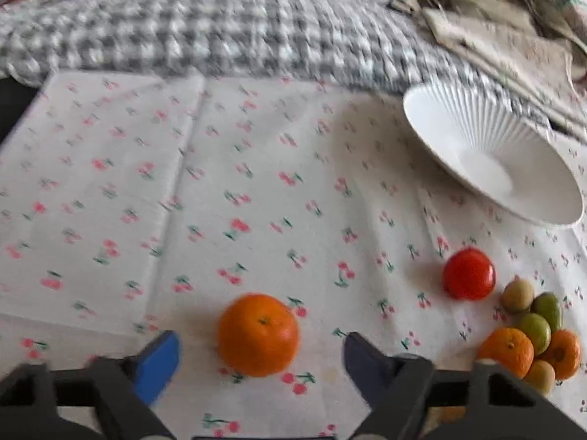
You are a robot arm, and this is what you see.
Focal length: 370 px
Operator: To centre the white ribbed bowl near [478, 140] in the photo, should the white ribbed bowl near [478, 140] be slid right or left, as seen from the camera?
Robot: Left.
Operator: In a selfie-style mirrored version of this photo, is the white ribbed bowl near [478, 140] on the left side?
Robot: Yes.
